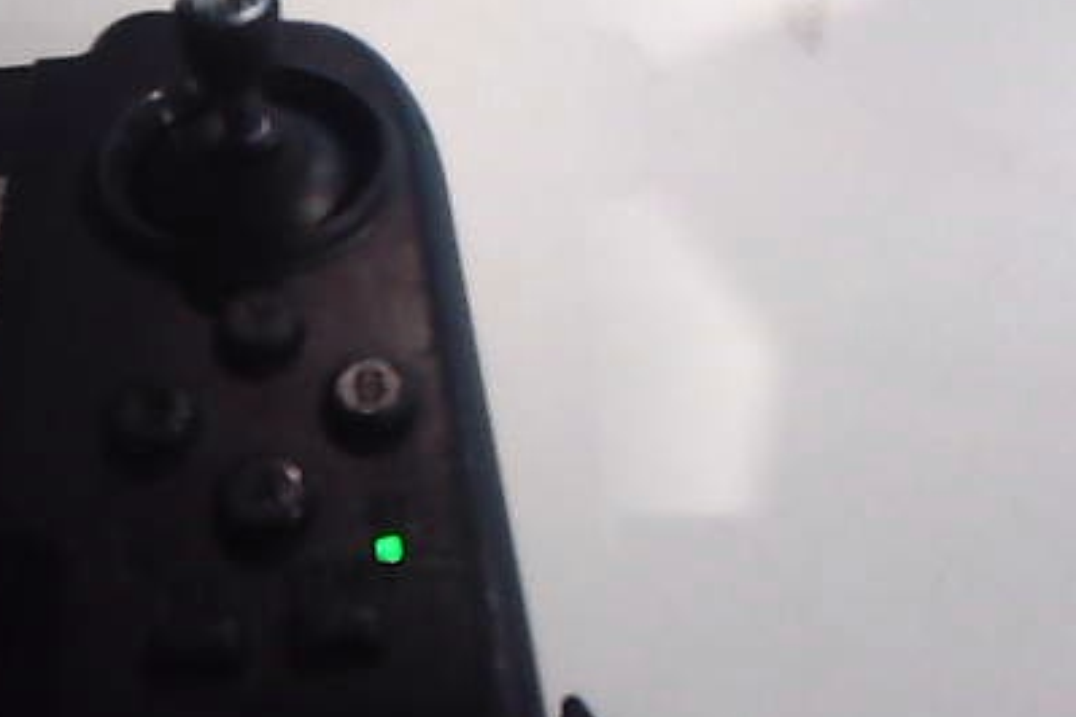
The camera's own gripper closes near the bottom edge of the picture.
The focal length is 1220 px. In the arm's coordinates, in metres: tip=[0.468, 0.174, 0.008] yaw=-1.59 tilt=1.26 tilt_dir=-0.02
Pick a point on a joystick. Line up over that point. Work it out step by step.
Joystick: at (227, 33)
Where the gripper would land: (292, 710)
Error right in the picture ≈ -0.008 m
Error up in the picture ≈ 0.048 m
Picture right, in the arm's axes = (cos(yaw), sin(yaw)) = (cos(-1.59), sin(-1.59)) = (-0.019, -1.000)
Picture up, in the arm's axes = (-sin(yaw), cos(yaw)) = (1.000, -0.019)
Move = error right × picture right + error up × picture up = -0.008 × (-0.019, -1.000) + 0.048 × (1.000, -0.019) = (0.048, 0.007) m
Target = tip + move = (0.468, 0.174) + (0.048, 0.007) = (0.516, 0.181) m
Length of the move = √(0.048² + 0.007²) = 0.049 m
Lined up before the move (within 0.02 m)? 0.049 ≥ 0.02, so no
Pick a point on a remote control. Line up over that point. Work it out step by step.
Remote control: at (71, 481)
Where the gripper would land: (292, 710)
Error right in the picture ≈ -0.017 m
Error up in the picture ≈ 0.013 m
Picture right, in the arm's axes = (cos(yaw), sin(yaw)) = (cos(-1.59), sin(-1.59)) = (-0.019, -1.000)
Picture up, in the arm's axes = (-sin(yaw), cos(yaw)) = (1.000, -0.019)
Move = error right × picture right + error up × picture up = -0.017 × (-0.019, -1.000) + 0.013 × (1.000, -0.019) = (0.013, 0.017) m
Target = tip + move = (0.468, 0.174) + (0.013, 0.017) = (0.481, 0.191) m
Length of the move = √(0.013² + 0.017²) = 0.021 m
Lined up before the move (within 0.02 m)? 0.021 ≥ 0.02, so no
